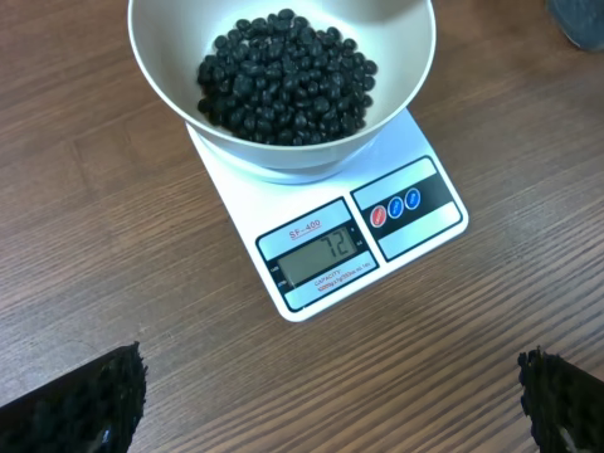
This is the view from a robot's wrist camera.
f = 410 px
Shift needed to aim at the bowl at (175, 25), excluding any forward motion? -> left by 104 mm / up by 74 mm
Give the along-axis distance from the fingertip plane to the bowl at (175, 25). -> approx. 210 mm
fingertips—the scale at (340, 220) distance? -> approx. 189 mm
